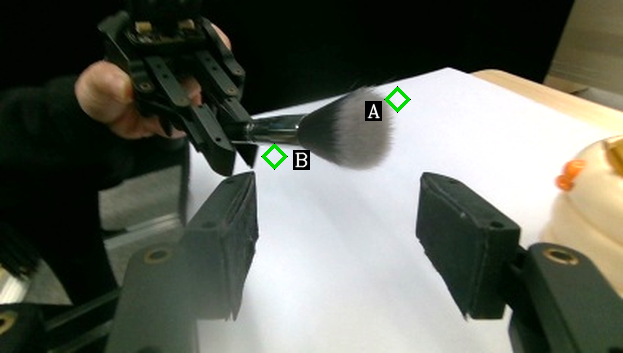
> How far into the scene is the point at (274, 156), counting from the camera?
17.1 inches
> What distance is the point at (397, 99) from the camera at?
20.9 inches
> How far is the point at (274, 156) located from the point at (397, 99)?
9.4 inches
